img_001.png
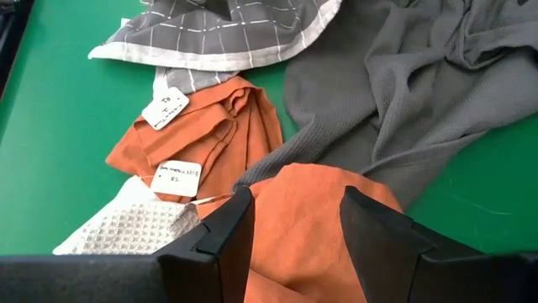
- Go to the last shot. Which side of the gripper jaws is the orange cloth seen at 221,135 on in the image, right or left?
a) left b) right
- a
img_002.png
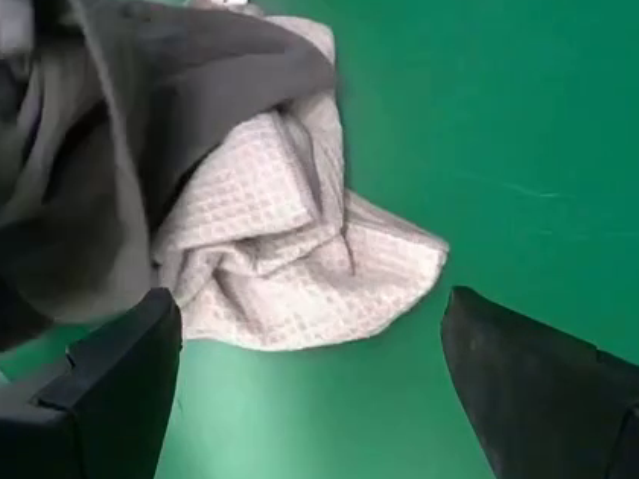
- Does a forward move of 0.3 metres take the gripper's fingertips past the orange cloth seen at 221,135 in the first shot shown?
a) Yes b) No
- a
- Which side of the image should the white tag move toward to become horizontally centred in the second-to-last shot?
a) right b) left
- a
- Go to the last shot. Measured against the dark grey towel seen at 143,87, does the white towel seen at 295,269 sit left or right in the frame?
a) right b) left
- a
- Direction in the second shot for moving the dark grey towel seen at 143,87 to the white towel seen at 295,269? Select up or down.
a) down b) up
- a
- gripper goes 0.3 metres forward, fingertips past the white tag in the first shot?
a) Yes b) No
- a
